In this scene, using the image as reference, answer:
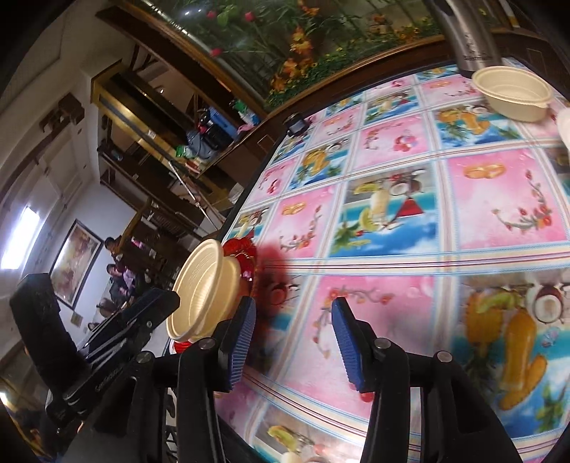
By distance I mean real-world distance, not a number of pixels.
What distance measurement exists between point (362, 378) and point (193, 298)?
0.958 feet

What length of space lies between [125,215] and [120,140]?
1.615 m

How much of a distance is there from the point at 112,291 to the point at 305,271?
15.375ft

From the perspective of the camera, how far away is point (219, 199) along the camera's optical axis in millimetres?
2382

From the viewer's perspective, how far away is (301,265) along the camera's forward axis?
0.276m

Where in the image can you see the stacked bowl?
[205, 289]

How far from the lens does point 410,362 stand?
65 mm

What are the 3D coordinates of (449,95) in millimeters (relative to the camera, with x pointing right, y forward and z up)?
(294, 253, 277)

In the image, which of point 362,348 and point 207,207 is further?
point 207,207

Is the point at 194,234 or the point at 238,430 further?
the point at 194,234

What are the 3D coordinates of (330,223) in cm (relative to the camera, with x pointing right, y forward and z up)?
(5.2, 28.5, 2.8)

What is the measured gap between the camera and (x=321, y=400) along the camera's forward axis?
156 millimetres

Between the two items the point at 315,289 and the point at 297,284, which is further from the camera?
the point at 297,284

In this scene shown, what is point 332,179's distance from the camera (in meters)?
0.338

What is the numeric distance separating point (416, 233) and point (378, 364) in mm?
163

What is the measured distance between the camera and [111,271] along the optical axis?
121.13 inches

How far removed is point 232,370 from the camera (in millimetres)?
70

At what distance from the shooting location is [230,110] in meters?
1.438
